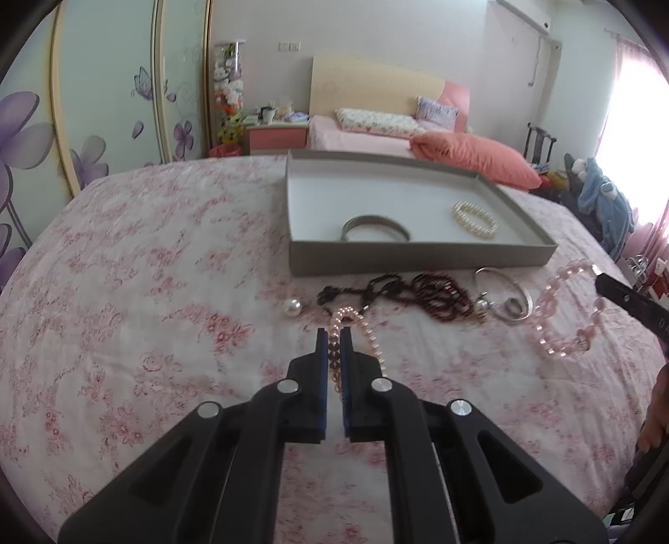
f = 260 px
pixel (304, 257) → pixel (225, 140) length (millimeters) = 2093
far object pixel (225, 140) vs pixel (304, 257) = pixel (225, 140)
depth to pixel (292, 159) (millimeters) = 326
